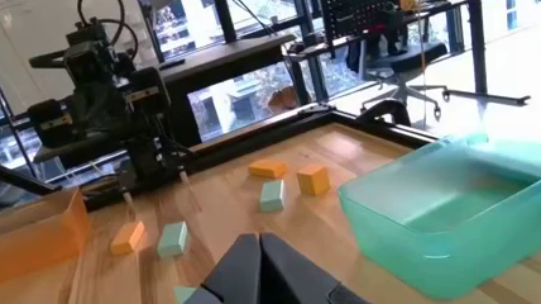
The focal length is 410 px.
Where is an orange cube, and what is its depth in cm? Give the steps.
Location: (266, 167)
Opposite edges: (249, 165), (284, 170)
Size in the image = √((284 - 249)² + (170 - 165)²) = 35 px
True size ≈ 5.9 cm
Depth = focal length × true size / size in the image = 410 × 5.9 / 35 = 69.1 cm
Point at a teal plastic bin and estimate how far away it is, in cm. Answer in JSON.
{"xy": [456, 210], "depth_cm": 41.3}
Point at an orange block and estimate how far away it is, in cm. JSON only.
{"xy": [130, 233], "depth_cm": 56.4}
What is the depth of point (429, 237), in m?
0.286
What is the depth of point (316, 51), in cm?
239.9
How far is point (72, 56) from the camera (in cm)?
53.9
